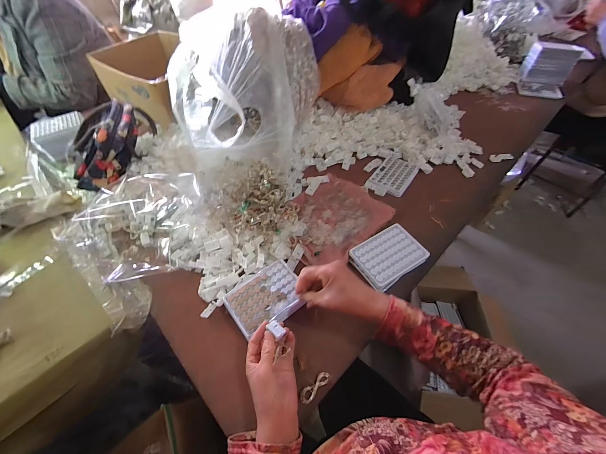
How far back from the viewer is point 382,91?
719 millimetres

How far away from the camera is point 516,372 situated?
1.073ft

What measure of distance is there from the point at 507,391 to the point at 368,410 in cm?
38.7

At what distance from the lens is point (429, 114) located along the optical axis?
27.19 inches

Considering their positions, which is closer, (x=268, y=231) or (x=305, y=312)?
(x=305, y=312)

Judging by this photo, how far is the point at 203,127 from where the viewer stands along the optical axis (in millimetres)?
549

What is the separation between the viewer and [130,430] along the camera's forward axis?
718mm

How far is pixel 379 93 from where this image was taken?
721 mm

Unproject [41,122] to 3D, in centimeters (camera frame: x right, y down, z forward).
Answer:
(-73.2, -29.2, 75.0)

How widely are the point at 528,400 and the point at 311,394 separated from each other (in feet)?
0.868

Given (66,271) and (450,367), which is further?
(66,271)

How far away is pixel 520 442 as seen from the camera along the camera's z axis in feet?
0.766

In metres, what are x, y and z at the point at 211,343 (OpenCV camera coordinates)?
(-0.156, 0.200, 0.458)

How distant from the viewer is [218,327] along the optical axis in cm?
47.4

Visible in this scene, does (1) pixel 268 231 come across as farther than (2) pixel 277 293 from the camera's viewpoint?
Yes

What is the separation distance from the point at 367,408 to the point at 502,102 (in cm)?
101.4

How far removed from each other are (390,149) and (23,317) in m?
0.859

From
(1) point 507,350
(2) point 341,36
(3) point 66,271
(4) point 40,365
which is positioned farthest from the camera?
(2) point 341,36

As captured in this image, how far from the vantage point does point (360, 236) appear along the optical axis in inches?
22.42

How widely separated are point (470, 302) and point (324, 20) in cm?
111.9

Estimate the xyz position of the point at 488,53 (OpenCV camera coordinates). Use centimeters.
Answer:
(68.1, -63.9, 98.5)

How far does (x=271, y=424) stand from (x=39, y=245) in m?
0.612

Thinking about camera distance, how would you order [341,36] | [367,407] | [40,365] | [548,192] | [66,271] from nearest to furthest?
[40,365] < [66,271] < [367,407] < [341,36] < [548,192]
